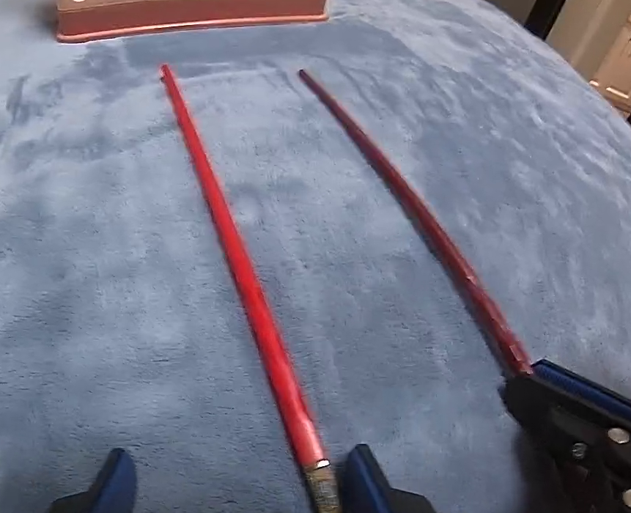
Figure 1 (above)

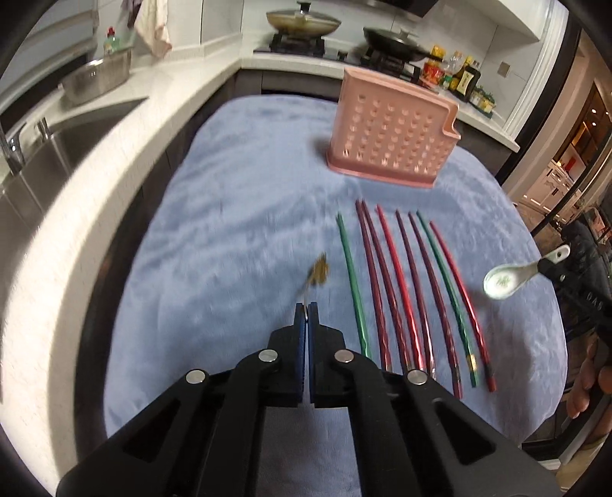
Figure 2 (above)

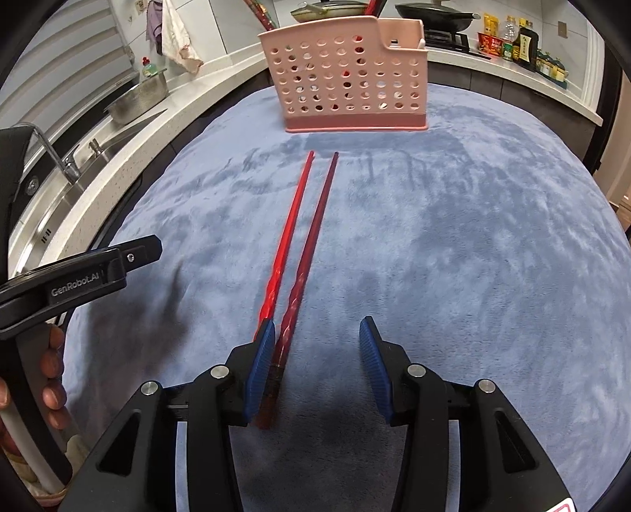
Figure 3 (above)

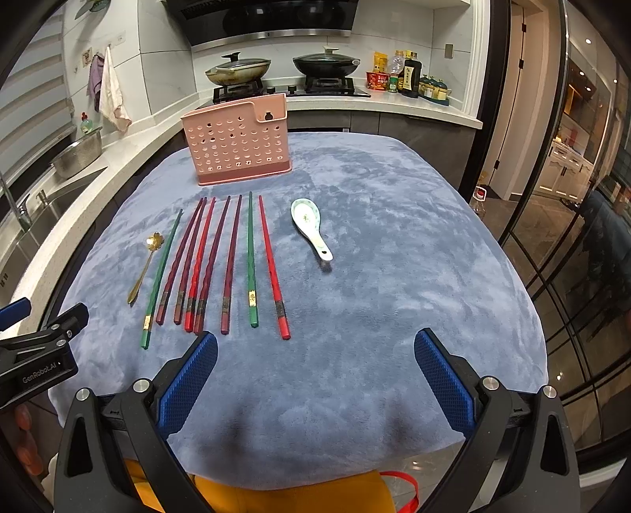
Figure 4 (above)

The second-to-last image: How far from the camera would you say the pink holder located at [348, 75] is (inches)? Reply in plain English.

Approximately 8.2 in.

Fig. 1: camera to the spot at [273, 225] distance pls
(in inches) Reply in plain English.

Close to 6.5 in.

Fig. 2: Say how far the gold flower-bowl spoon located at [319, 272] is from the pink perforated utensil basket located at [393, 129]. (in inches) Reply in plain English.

About 8.1 in, straight-line.

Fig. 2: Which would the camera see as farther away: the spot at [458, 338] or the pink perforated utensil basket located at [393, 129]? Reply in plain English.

The pink perforated utensil basket located at [393, 129], I'd say.

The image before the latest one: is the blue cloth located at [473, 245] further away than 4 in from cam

yes

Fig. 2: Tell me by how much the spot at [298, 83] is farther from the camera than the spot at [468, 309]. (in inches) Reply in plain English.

It's 17.1 in farther away.

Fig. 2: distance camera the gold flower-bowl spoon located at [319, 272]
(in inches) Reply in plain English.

8.8 in or so.

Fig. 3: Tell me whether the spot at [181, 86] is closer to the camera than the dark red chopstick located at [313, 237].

no

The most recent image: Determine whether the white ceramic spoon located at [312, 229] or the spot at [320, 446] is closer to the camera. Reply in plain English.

The spot at [320, 446], by the look of it.

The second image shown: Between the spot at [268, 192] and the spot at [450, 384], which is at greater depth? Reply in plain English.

Looks like the spot at [268, 192].

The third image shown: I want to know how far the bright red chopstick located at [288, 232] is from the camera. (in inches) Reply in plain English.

Estimated at 7.1 in.

